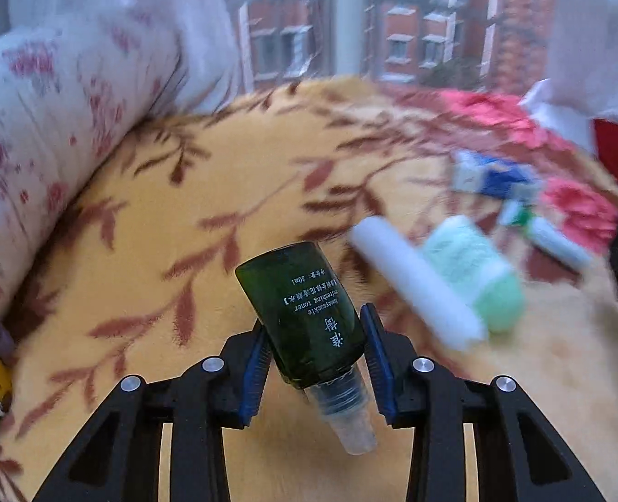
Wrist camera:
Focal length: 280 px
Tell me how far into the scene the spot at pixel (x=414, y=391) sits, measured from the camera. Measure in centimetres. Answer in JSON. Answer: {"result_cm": 7}
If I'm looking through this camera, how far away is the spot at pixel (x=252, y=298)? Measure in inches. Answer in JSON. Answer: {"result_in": 4}
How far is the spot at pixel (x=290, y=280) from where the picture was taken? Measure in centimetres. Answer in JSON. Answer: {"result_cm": 9}
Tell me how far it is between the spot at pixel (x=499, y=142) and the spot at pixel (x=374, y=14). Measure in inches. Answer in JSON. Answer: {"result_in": 16}
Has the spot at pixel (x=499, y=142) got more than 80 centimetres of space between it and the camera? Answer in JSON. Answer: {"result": false}
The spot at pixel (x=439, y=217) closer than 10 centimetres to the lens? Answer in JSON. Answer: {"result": false}
